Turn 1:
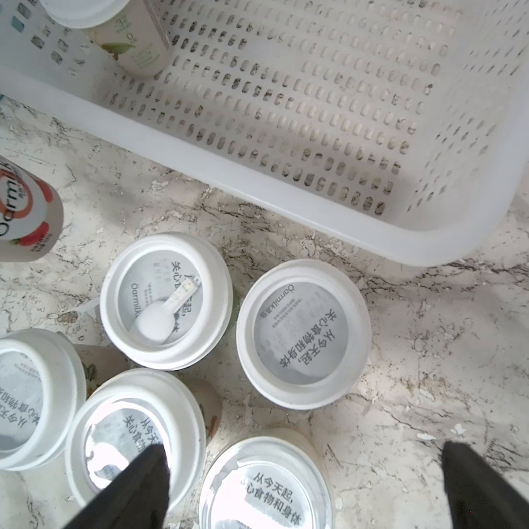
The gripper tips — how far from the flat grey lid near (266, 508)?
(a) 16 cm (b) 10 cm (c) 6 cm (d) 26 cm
b
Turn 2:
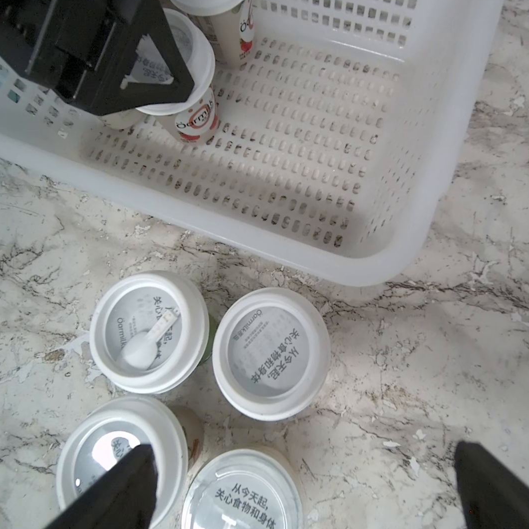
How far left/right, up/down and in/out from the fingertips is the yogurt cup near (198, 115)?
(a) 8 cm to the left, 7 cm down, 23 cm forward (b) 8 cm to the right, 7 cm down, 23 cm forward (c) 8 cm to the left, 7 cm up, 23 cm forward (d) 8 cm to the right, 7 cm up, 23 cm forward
c
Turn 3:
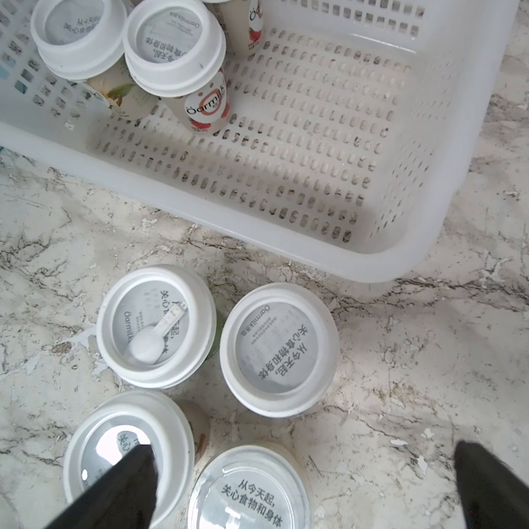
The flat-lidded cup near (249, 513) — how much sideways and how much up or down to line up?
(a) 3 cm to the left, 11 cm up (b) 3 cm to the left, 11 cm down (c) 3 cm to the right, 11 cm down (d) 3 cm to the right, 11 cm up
b
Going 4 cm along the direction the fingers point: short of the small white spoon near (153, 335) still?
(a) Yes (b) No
a
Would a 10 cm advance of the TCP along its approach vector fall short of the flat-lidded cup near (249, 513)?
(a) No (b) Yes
a
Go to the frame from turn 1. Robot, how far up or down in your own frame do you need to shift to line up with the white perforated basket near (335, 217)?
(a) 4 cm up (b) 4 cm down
a
